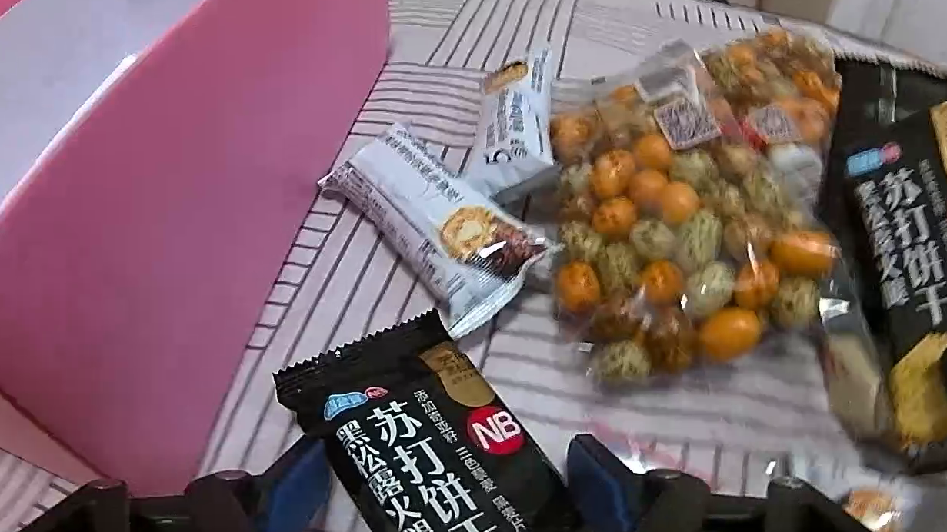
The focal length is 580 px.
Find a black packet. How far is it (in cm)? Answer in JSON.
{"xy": [450, 483], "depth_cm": 13.8}
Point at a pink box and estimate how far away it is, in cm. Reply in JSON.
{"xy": [61, 219], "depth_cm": 10.1}
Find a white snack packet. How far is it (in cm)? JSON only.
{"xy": [463, 247], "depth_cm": 19.1}
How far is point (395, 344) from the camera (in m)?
0.164
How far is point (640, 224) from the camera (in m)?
0.184
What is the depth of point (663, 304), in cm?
16.8
